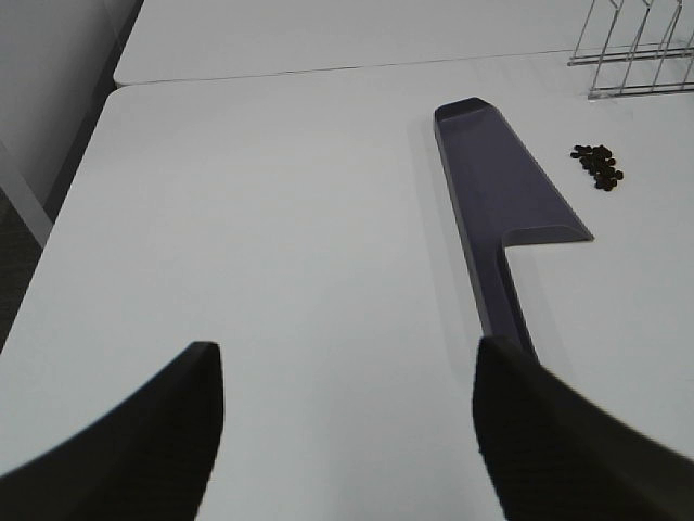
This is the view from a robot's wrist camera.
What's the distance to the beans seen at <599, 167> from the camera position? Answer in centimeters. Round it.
51 centimeters
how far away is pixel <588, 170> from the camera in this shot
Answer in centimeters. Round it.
51 centimeters
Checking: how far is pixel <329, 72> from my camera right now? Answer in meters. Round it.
0.64 meters
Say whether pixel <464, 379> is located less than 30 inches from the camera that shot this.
yes
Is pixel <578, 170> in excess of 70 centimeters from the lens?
no
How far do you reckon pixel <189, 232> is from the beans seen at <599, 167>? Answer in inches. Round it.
15 inches
